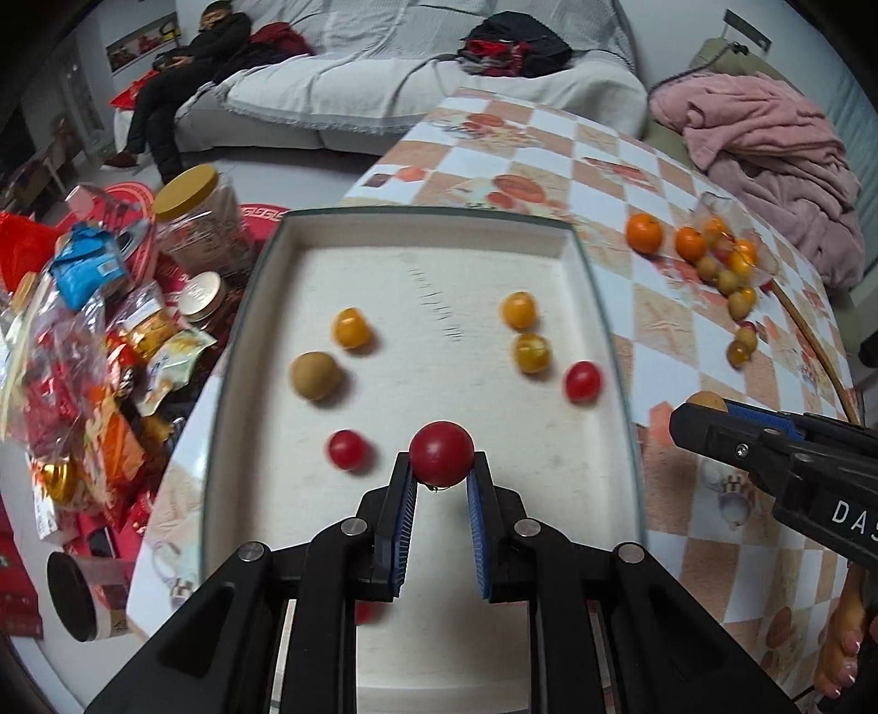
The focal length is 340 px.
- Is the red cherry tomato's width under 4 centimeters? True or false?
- true
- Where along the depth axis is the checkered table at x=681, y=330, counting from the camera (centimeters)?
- approx. 22.5 centimeters
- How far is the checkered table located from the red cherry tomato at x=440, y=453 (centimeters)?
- approx. 23.7 centimeters
